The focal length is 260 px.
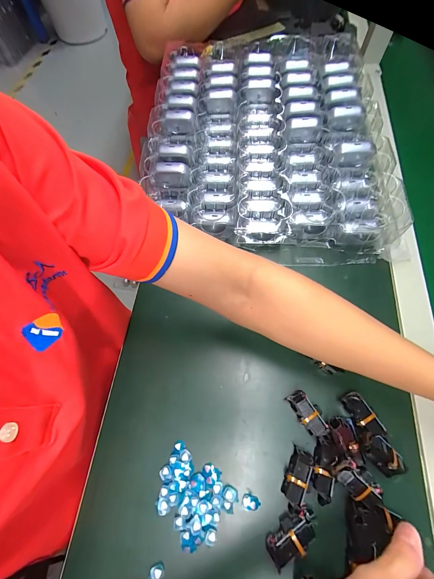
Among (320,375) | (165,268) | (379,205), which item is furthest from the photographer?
(379,205)

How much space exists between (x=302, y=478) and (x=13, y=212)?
31.8 centimetres

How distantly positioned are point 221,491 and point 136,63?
880mm

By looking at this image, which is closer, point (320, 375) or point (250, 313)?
point (250, 313)

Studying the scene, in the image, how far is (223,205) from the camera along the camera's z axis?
1.239ft

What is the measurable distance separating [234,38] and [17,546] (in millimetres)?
901

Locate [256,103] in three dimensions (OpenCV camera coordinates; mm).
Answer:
(71, -336, 465)

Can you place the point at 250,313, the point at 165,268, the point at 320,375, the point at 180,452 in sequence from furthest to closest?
the point at 320,375
the point at 180,452
the point at 250,313
the point at 165,268

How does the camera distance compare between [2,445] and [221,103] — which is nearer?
[2,445]

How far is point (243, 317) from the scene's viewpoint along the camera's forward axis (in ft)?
0.788

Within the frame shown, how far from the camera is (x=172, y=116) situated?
16.50 inches

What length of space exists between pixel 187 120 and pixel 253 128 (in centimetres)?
11.4

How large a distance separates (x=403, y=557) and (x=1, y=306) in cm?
32.6

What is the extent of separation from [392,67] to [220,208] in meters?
0.544

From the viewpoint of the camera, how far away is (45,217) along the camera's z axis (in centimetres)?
15.0

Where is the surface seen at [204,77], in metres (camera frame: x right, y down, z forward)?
(-0.023, -0.380, 0.462)

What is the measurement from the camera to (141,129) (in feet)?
3.061

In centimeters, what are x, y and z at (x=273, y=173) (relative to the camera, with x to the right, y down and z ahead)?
(8.7, -17.8, 39.6)

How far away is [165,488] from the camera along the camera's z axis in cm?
26.9

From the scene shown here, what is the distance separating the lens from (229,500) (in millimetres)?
260

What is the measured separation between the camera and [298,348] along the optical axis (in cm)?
24.1

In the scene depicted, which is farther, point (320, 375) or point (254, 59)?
point (254, 59)

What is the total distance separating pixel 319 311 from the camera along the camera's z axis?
0.700ft
